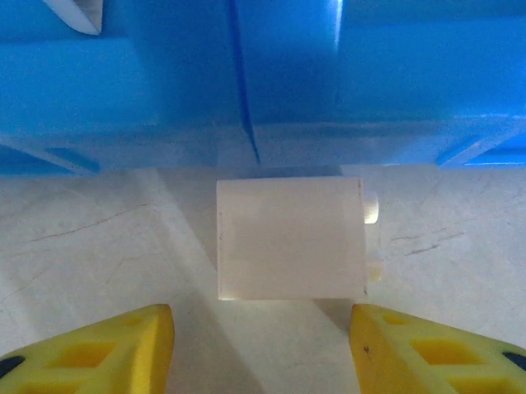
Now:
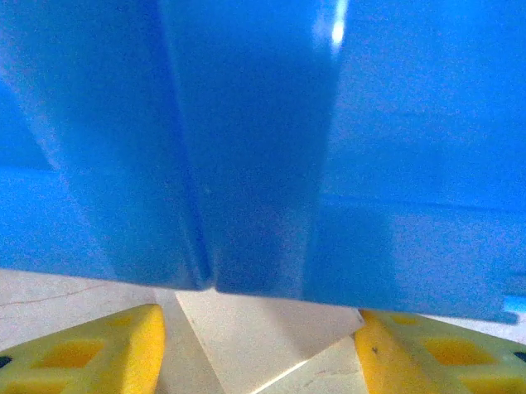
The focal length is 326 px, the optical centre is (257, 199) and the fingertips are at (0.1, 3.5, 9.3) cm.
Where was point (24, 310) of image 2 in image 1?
[57, 243]
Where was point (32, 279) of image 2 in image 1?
[65, 210]
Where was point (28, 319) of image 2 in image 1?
[61, 252]
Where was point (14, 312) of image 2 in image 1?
[48, 245]
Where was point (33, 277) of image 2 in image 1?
[65, 208]
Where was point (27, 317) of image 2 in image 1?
[61, 250]
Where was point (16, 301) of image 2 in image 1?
[51, 235]
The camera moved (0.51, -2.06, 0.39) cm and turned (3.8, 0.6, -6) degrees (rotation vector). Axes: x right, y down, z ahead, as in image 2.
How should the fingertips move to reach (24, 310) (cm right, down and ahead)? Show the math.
In image 1: (57, 243)
Lens distortion: small
With the camera's turn undone = (57, 243) rotated by (-3.8, -0.6, 6) degrees = (46, 244)
Shift in y = 244 - 310 = -66 px
Pixels from centre = 244 - 199 = 45 px
Depth = (focal length · move down - pixels from centre · move ahead) / shift = (326 · (-2.06) - 45 · 0.39) / (-66) = (-671.56 - 17.55) / (-66) = -689.11 / (-66) = 10.4 cm
Right of the camera = (x - centre x) · depth / focal length = (24 - 257) · 10.4 / 326 = -7.4 cm
Down from the camera = (y - centre y) · depth / focal length = (310 - 199) · 10.4 / 326 = 3.5 cm
Offset = (right, down, depth) - fingertips = (-7.4, 3.5, 10.4) - (0.1, 3.5, 9.3) = (-7.5, 0.0, 1.1) cm
Would the fingertips close on that exact spot? no
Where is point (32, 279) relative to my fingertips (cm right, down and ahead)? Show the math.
In image 1: (65, 210)
Lens distortion: small
With the camera's turn undone = (65, 210) rotated by (-3.8, -0.6, 6) degrees = (59, 211)
Shift in y = 211 - 279 = -68 px
Pixels from centre = 211 - 199 = 12 px
Depth = (focal length · move down - pixels from centre · move ahead) / shift = (326 · (-2.06) - 12 · 0.39) / (-68) = (-671.56 - 4.68) / (-68) = -676.24 / (-68) = 9.9 cm
Right of the camera = (x - centre x) · depth / focal length = (32 - 257) · 9.9 / 326 = -6.8 cm
Down from the camera = (y - centre y) · depth / focal length = (279 - 199) · 9.9 / 326 = 2.4 cm
Offset = (right, down, depth) - fingertips = (-6.8, 2.4, 9.9) - (0.1, 3.5, 9.3) = (-6.9, -1.1, 0.6) cm
Would the fingertips close on that exact spot? no
